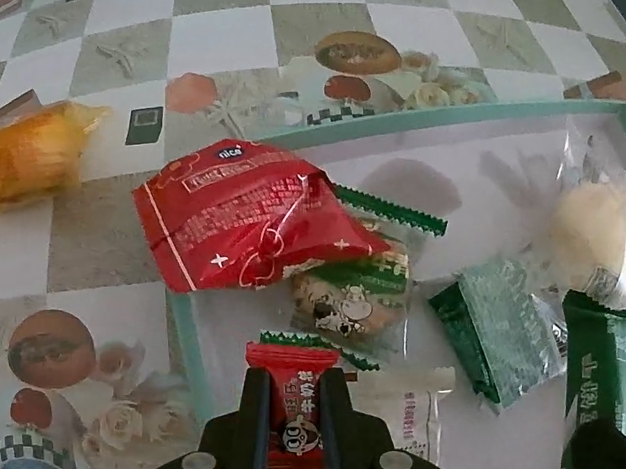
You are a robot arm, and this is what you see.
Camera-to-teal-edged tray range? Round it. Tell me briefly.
About 19 centimetres.
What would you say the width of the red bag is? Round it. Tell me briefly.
7 centimetres or so.
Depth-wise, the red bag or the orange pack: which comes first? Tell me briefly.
It looks like the red bag is nearer.
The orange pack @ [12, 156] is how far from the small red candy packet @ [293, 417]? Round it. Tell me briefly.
I get 18 centimetres.
